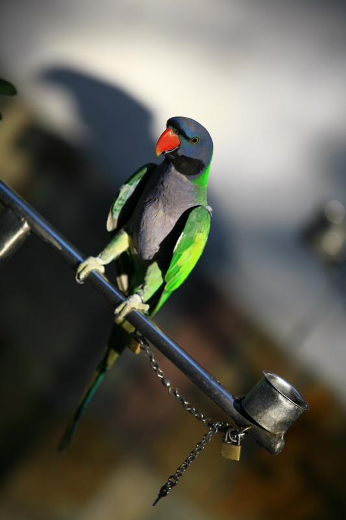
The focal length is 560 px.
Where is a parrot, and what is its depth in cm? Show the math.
Location: (154, 236)
Edges: (60, 449), (195, 121)
Span in the image = √((195 − 60)² + (449 − 121)²) = 355 px
True span ≈ 34.9 cm
Distance = focal length × true span ÷ span in the image = 560 × 34.9 ÷ 355 = 55.1 cm
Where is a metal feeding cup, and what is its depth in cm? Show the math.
Location: (274, 403)
Edges: (251, 389), (296, 418)
Span in the image = √((296 − 251)² + (418 − 389)²) = 54 px
True span ≈ 4.5 cm
Distance = focal length × true span ÷ span in the image = 560 × 4.5 ÷ 54 = 46.7 cm
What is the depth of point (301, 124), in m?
0.76
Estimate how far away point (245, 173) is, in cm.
78.2
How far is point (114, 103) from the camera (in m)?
0.78
